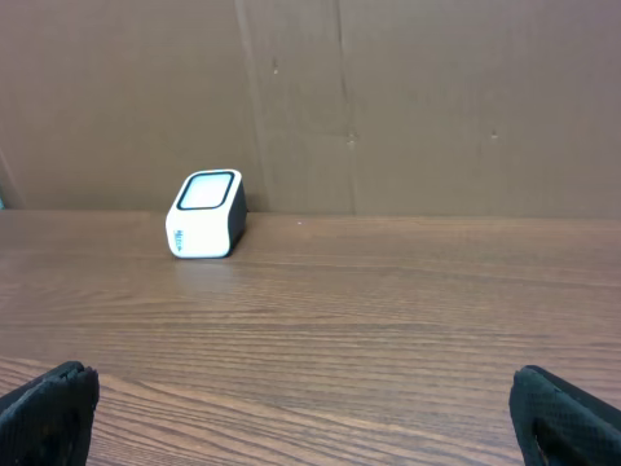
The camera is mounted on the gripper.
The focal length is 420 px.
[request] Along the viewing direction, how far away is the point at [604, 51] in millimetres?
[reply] Approximately 465 mm.
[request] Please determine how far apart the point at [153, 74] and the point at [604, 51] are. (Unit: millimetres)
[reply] Approximately 625 mm.
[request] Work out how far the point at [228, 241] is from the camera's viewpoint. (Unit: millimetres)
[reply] Approximately 562 mm.
